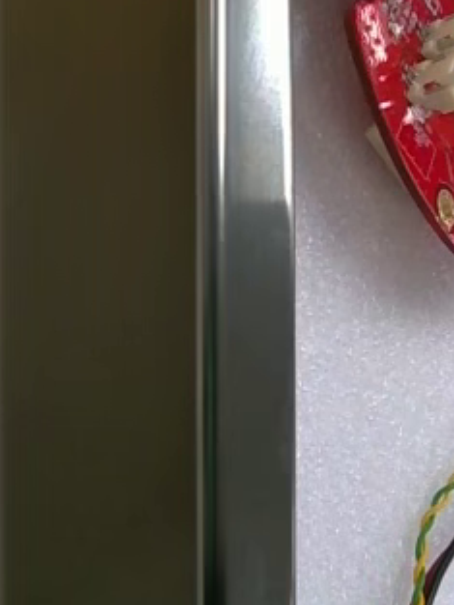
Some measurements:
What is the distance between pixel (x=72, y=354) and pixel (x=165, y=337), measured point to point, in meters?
0.017
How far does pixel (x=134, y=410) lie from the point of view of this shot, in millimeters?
129
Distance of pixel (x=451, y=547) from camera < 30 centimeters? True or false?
true
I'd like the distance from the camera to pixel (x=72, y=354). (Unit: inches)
4.9
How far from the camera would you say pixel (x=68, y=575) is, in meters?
0.122
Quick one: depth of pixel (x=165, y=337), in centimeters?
13.3
